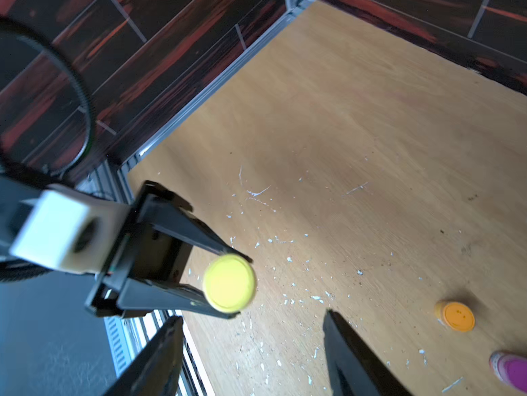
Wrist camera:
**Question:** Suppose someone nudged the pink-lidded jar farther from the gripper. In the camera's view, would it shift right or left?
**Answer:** Right

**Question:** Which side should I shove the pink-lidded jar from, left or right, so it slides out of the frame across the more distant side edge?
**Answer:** Right

